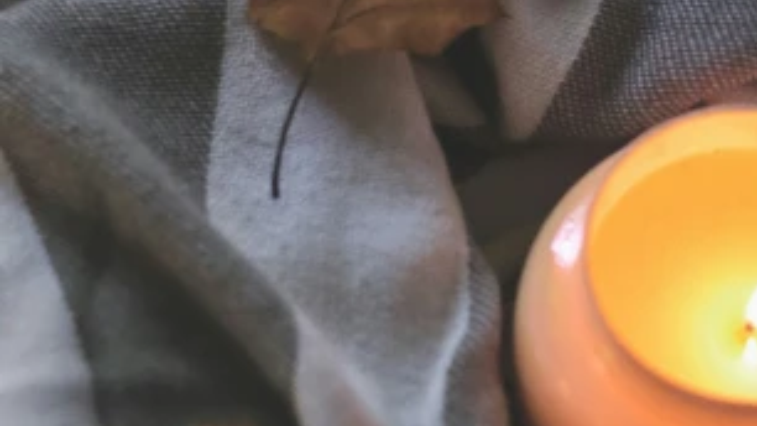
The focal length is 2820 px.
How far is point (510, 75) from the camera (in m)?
0.655
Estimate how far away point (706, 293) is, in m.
0.653
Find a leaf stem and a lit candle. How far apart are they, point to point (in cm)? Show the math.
Leaf stem: at (288, 127), depth ~ 63.9 cm
Lit candle: at (738, 350), depth ~ 64.2 cm
Gap in the image plane ~ 11.4 cm
Depth gap = 64.2 - 63.9 = 0.3 cm
Total distance = sqrt(gap in the image plane**2 + depth gap**2) = sqrt(11.4**2 + 0.3**2) = 11.4 cm
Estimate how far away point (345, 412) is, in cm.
59.6
